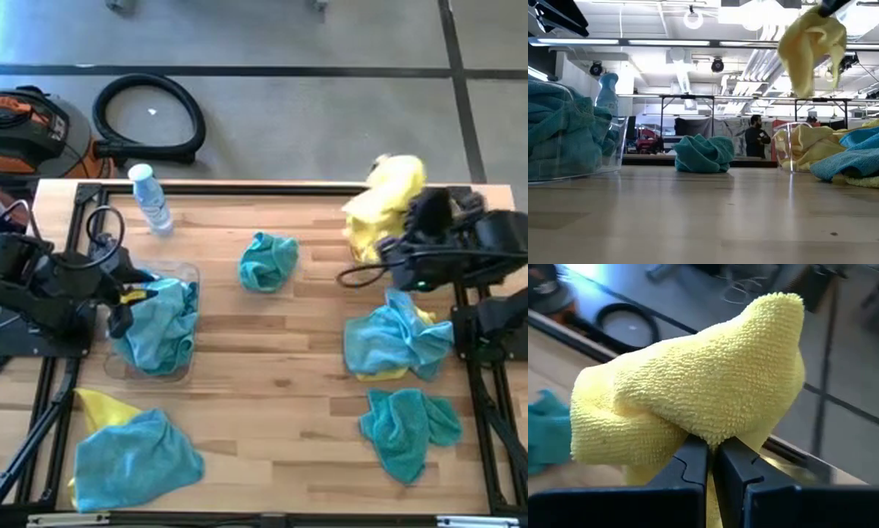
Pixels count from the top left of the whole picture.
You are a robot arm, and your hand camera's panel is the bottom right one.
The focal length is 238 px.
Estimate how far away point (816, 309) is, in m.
2.791
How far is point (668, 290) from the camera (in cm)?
237.1
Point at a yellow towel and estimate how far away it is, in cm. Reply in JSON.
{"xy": [708, 434], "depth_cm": 9.1}
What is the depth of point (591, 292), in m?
2.108
